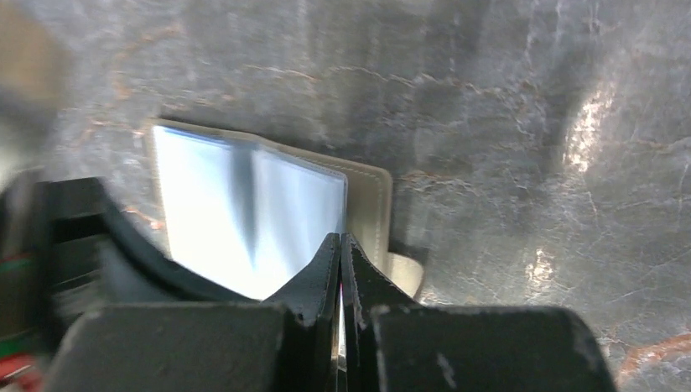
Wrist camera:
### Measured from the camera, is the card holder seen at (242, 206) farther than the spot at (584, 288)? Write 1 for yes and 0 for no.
1

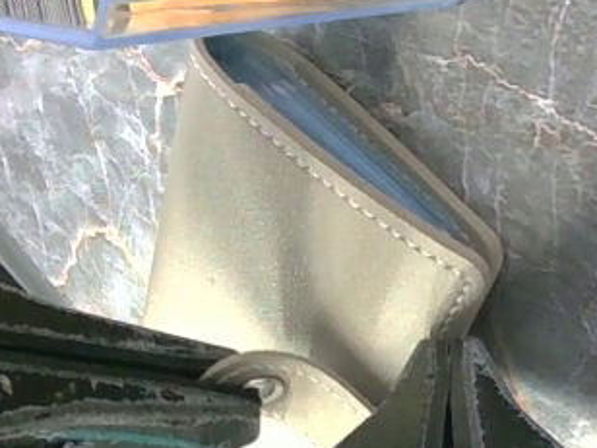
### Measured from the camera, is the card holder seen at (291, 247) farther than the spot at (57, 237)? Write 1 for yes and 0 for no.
0

